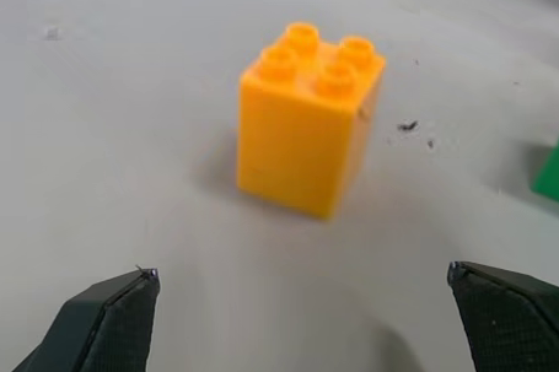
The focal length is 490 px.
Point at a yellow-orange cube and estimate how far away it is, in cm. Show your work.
Pixel: (310, 90)
Endpoints: (280, 203), (320, 42)
Apparent span = sqrt((320 - 280)^2 + (203 - 42)^2) = 166 px
Real span: about 4.5 cm
Distance from the camera = focal length * real span / apparent span = 490 * 4.5 / 166 = 13.3 cm
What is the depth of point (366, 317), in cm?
12.1
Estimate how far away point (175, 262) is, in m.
0.131
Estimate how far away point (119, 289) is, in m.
0.083
